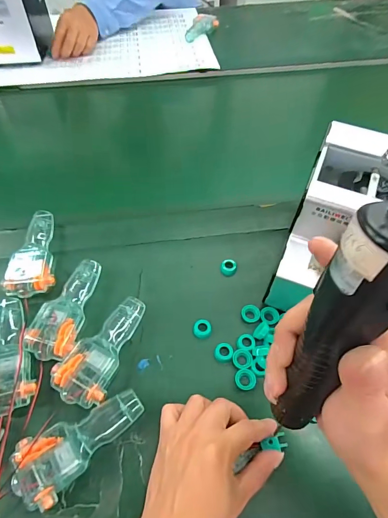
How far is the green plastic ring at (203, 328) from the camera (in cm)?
40.3
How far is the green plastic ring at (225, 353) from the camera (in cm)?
38.7
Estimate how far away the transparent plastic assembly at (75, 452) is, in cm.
32.3
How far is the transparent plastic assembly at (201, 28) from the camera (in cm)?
84.8
